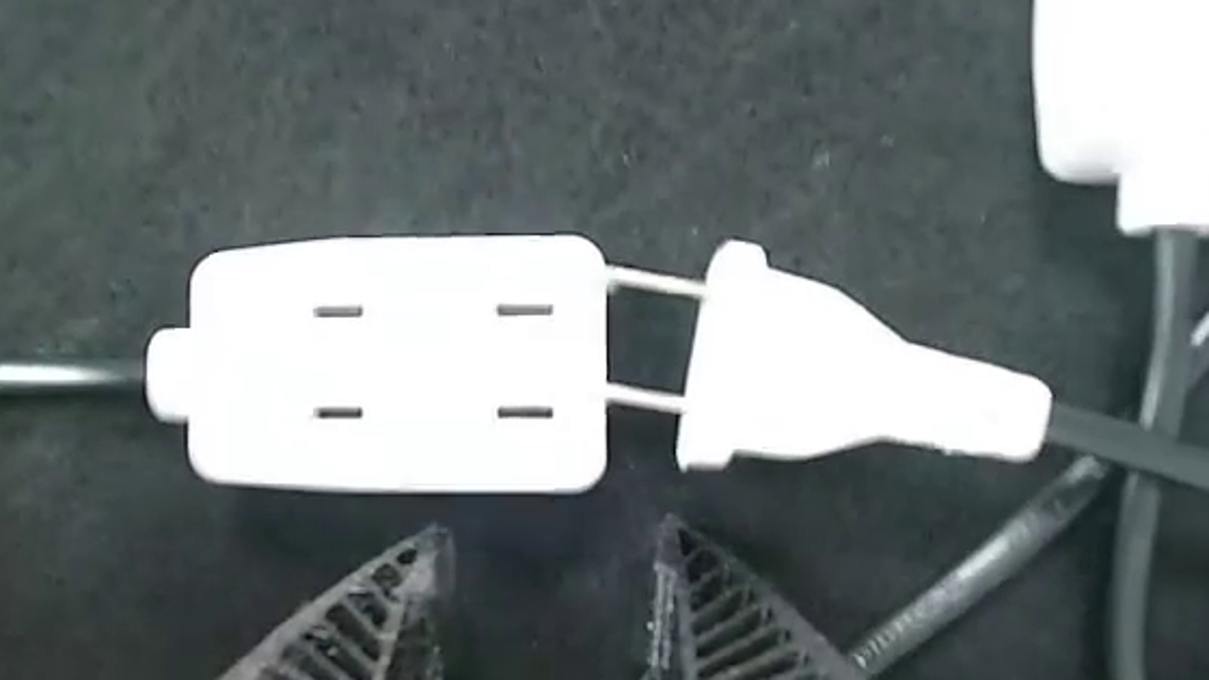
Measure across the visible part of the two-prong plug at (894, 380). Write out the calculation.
Real size ≈ 4.2 cm
Opposite edges: (692, 352), (1051, 403)
Apparent size = √((1051 - 692)² + (403 - 352)²) = 363 px
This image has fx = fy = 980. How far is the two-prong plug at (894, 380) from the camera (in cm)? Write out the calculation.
Distance = focal length × real size / apparent size = 980 × 4.2 / 363 = 11.3 cm
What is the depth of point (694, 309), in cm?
13.4
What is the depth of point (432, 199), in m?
0.138
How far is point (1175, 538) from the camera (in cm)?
12.7
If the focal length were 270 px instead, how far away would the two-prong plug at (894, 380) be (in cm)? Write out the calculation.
Distance = focal length × real size / apparent size = 270 × 4.2 / 363 = 3.1 cm
